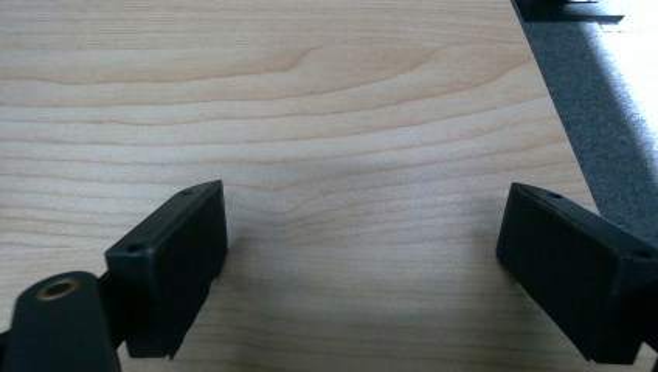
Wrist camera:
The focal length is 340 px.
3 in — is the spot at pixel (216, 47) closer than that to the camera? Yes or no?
No
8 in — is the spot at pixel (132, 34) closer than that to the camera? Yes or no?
Yes
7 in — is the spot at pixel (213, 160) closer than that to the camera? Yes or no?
Yes
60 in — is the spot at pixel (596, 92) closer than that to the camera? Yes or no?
Yes
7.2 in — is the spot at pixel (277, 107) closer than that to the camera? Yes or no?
Yes
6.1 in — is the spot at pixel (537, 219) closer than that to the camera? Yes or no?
Yes
